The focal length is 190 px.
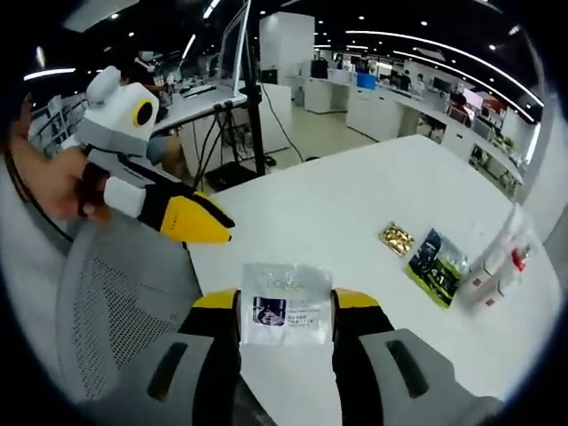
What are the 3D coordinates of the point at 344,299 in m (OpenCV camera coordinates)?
(0.032, 0.049, 0.090)

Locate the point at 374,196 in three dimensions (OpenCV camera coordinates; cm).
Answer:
(20.4, -2.9, 39.3)

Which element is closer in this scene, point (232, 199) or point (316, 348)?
point (316, 348)

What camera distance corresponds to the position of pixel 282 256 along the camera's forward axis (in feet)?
0.95

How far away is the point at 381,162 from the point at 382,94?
7.929 feet

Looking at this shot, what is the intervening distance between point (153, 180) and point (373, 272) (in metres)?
0.31

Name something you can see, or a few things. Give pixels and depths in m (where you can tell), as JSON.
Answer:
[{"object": "small gold packet", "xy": [397, 238], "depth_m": 0.303}, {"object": "clear skincare sachet", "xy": [286, 303]}, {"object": "white table", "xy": [355, 213], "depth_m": 0.355}, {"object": "white bottles", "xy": [497, 266]}, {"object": "dark green packet", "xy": [437, 264], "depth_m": 0.247}, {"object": "grey mesh chair", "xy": [124, 302]}]

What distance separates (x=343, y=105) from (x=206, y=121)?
3.06 metres

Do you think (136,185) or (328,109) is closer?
(136,185)

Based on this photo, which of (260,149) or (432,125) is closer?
(260,149)

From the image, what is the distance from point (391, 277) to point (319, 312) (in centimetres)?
20.9

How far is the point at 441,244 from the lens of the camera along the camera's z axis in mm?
278

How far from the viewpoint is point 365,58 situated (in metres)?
3.73

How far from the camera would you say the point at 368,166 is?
489 millimetres

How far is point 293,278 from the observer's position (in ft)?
0.39

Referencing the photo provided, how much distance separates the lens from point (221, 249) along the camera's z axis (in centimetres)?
29.6

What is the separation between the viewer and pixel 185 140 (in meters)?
1.47

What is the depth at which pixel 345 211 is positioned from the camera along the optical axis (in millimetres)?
358
